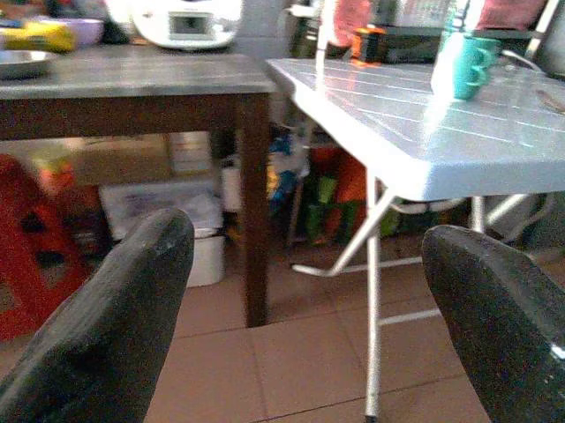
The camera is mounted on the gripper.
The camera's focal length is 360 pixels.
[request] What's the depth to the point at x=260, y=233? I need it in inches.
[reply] 33.3 in
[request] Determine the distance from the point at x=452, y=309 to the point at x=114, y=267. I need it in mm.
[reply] 77 mm
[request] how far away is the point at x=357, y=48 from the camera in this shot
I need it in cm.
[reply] 88.7 cm
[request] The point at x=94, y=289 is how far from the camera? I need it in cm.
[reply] 6.4 cm
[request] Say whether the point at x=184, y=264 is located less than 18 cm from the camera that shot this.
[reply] yes
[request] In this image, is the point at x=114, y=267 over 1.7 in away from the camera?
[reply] yes
